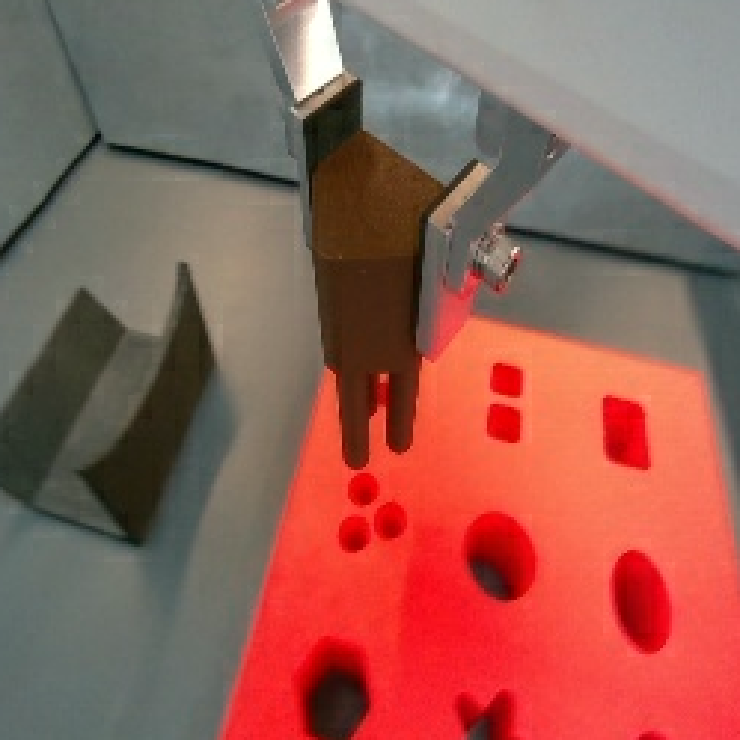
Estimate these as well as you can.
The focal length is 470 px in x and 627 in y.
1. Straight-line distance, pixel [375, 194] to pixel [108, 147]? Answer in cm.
Around 48.3 cm.
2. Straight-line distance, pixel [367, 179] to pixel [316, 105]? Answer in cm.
Around 2.1 cm.
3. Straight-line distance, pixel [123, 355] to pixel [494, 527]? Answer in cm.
Around 28.3 cm.
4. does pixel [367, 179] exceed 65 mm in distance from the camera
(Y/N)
Y.
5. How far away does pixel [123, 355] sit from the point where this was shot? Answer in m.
Around 0.349 m.
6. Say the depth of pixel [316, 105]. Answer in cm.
Around 13.0 cm.
